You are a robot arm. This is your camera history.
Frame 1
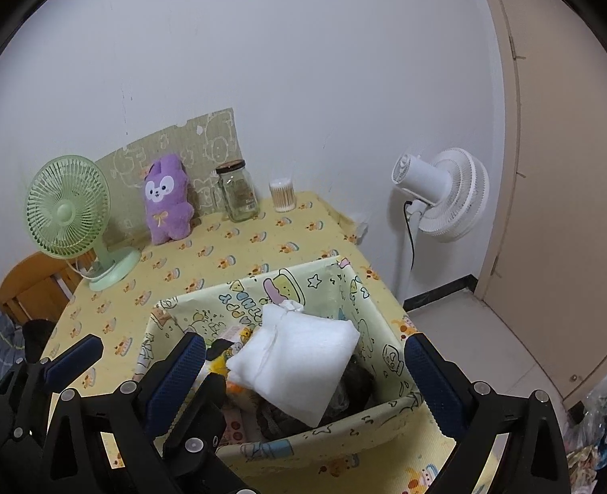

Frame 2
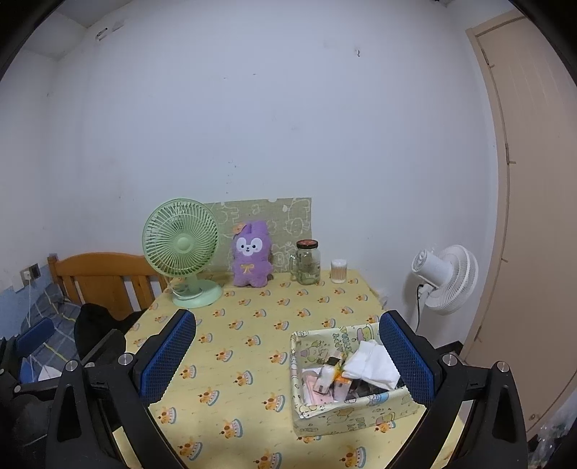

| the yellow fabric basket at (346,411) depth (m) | 0.210 |
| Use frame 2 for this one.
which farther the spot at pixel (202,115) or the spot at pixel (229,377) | spot at pixel (202,115) |
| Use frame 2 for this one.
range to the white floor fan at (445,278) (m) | 0.674 |
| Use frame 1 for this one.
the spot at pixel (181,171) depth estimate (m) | 0.553 |
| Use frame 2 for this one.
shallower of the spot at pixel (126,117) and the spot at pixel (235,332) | spot at pixel (235,332) |
